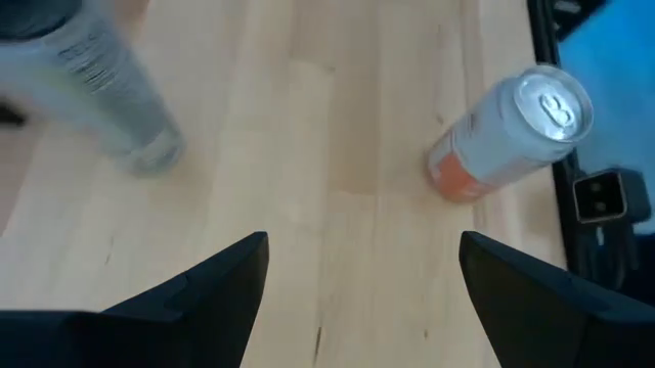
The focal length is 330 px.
Question: So which is further, the silver-topped can at pixel (508,130) or the grey can at pixel (107,87)? Reply in plain English.
Answer: The silver-topped can is farther.

Question: How far is pixel (300,147) from me, looking through this camera? Reply in plain English.
Answer: 298 mm from the camera.

Question: Pixel (407,208) nearer to the lens than pixel (519,292)? Reply YES or NO.
Answer: NO

Question: does the camera sit more than 600 mm from pixel (330,348)
Reply YES or NO.
Answer: NO

Question: Quick check: how far is the grey can at pixel (107,87) from pixel (85,251)? Reply in plain English.
Answer: Looks like 144 mm.

